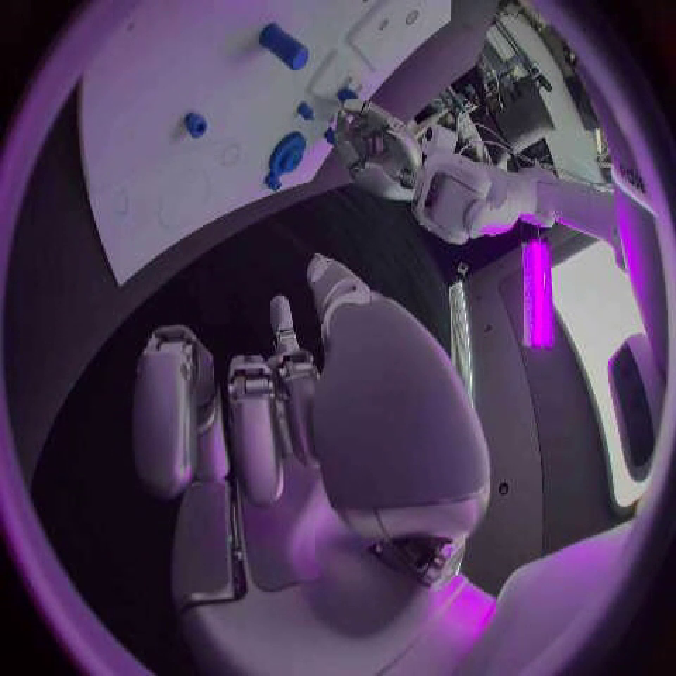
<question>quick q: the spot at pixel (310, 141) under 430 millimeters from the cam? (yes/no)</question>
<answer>yes</answer>
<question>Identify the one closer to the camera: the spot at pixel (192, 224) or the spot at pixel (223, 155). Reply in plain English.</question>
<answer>It looks like the spot at pixel (223, 155) is nearer.</answer>
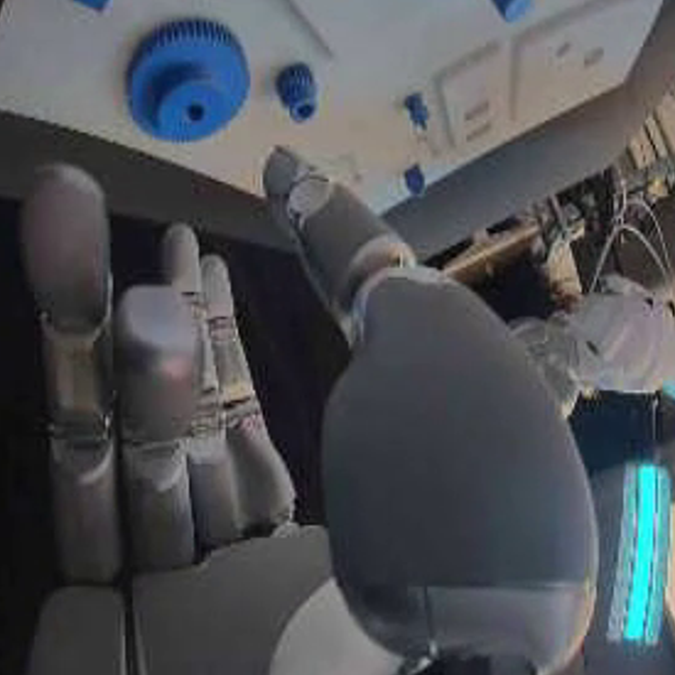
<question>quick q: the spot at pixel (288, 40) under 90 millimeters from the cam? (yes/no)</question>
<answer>no</answer>
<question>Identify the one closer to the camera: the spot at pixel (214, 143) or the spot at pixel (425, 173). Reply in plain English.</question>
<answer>It looks like the spot at pixel (214, 143) is nearer.</answer>
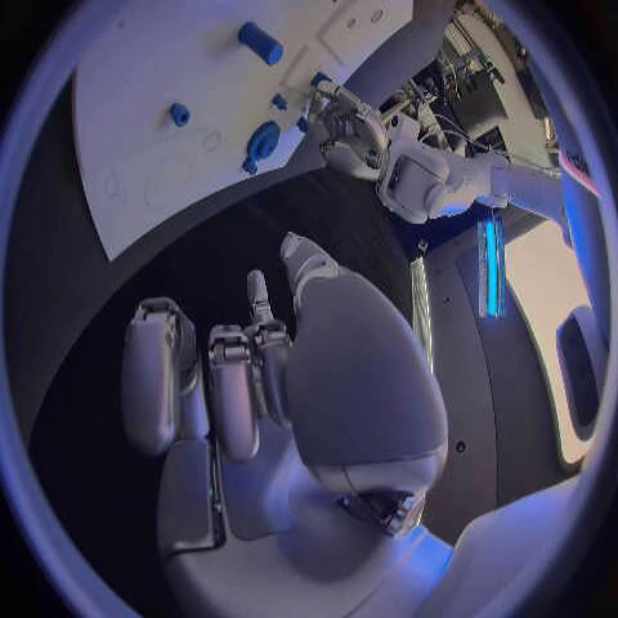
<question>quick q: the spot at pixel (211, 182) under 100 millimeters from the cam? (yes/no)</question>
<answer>no</answer>
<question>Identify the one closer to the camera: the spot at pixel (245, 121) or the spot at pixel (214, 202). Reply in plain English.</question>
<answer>It looks like the spot at pixel (245, 121) is nearer.</answer>
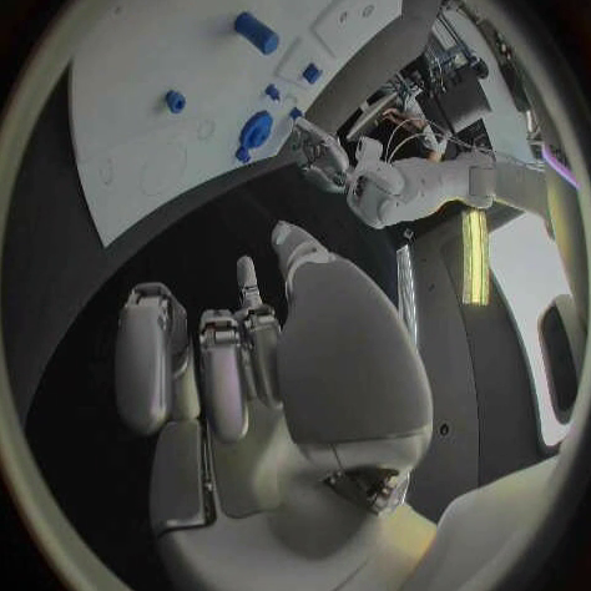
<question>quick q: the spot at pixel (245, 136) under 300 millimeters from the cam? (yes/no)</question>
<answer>yes</answer>
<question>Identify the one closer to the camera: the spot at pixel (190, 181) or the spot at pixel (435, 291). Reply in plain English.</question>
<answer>It looks like the spot at pixel (190, 181) is nearer.</answer>
